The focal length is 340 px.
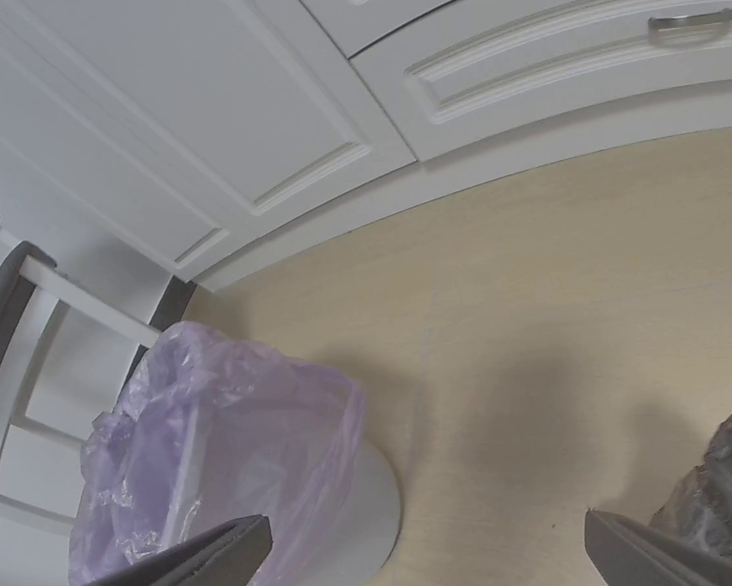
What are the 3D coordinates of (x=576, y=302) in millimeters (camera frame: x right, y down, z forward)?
(220, 4, 315)

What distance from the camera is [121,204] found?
733 millimetres

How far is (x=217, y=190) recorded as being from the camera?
2.133 feet

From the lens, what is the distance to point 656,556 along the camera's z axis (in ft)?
0.135

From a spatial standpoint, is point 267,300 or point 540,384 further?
point 267,300

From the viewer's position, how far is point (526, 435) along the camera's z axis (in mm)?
273

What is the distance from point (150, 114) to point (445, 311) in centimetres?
58.6

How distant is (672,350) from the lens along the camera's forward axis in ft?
0.735

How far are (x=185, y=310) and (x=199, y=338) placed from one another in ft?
3.573

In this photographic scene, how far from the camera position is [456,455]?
1.002 ft

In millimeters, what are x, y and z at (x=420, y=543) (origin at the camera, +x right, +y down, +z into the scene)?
(48, 243, 273)

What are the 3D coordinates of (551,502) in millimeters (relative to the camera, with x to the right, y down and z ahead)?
(154, 174, 222)

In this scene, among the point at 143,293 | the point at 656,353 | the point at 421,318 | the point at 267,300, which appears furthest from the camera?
the point at 143,293

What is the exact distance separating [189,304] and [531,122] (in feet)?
3.830

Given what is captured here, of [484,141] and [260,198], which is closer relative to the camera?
[484,141]

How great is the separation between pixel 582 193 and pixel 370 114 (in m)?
0.308

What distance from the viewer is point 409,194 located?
578mm

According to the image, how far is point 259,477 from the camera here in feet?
0.549

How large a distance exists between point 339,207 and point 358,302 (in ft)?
0.666

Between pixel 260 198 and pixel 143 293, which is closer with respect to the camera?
pixel 260 198

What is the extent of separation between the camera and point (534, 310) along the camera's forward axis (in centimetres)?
34.2

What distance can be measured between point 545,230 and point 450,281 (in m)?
0.142

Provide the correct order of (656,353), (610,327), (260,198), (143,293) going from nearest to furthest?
(656,353) → (610,327) → (260,198) → (143,293)
